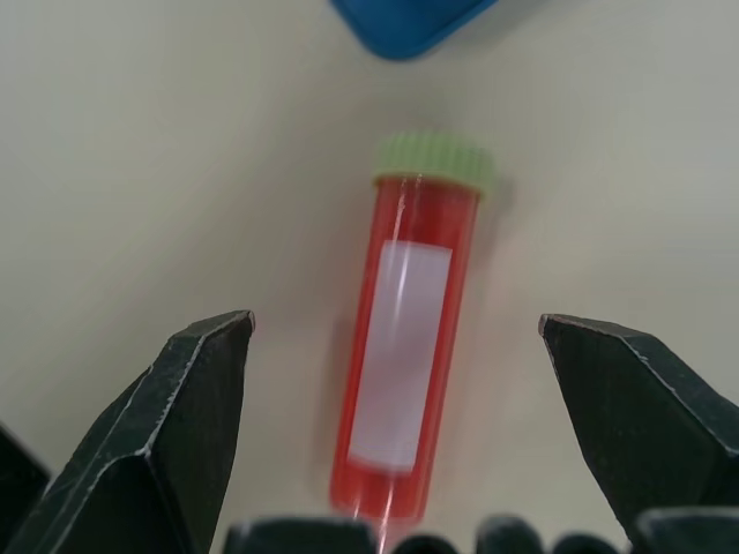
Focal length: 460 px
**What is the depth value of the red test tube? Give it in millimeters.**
Roughly 124 millimeters from the viewpoint.

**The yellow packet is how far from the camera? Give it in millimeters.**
This photo doesn't show any yellow packet.

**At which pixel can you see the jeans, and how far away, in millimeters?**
I can't find the jeans in this picture.

